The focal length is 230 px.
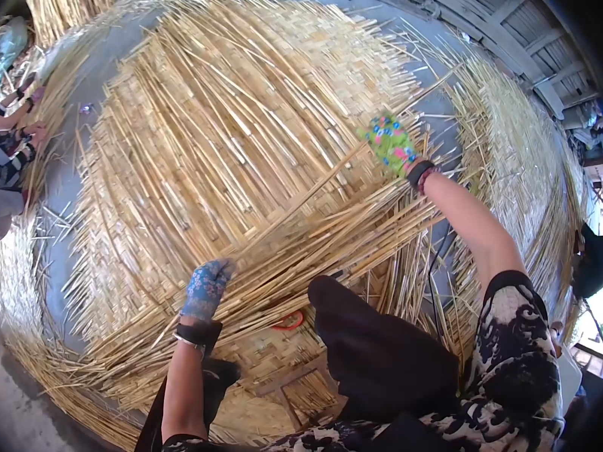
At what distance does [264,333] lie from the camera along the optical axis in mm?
608

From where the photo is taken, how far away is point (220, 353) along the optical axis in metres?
0.611

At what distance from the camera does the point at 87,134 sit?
536mm

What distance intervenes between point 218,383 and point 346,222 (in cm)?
57.7

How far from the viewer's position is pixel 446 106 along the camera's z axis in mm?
682

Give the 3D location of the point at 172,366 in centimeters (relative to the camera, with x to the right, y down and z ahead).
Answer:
(-19.8, 22.3, 27.3)

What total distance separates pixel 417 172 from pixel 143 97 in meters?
0.847

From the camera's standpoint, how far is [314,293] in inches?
18.71

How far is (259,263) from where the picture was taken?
601 mm

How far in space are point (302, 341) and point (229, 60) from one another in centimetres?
92.5

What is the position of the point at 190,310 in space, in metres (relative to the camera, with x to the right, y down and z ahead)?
(-0.187, 0.144, 0.341)

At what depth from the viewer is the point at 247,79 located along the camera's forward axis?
0.605 meters

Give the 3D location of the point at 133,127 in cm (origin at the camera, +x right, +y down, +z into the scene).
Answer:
(-55.5, -34.3, 57.5)

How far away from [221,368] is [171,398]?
34.4 cm

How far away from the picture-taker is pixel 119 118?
0.544 meters

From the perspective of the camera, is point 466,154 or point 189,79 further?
point 466,154

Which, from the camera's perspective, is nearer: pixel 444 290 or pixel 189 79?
pixel 189 79

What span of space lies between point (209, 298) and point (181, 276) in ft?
0.962

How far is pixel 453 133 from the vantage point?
0.674 meters

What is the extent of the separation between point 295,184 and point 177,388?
0.537 metres
